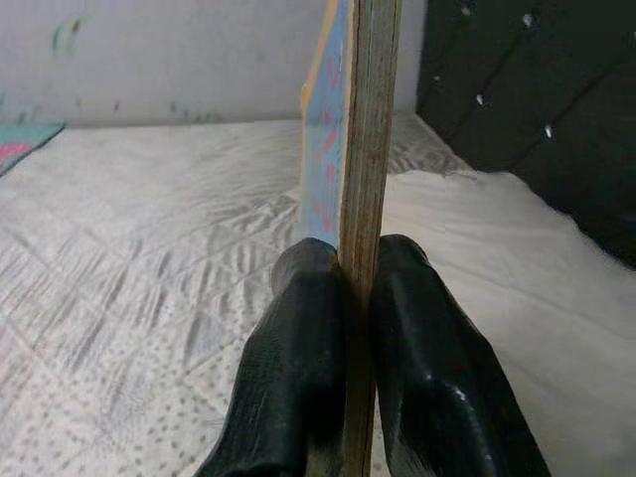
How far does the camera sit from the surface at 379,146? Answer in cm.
8.2 cm
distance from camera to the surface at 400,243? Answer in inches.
3.5 in
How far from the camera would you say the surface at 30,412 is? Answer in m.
0.491 m
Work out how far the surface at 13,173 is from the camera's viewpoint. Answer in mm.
1073 mm
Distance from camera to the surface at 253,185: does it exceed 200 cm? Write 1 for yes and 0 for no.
0
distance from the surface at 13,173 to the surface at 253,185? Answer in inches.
26.0 in
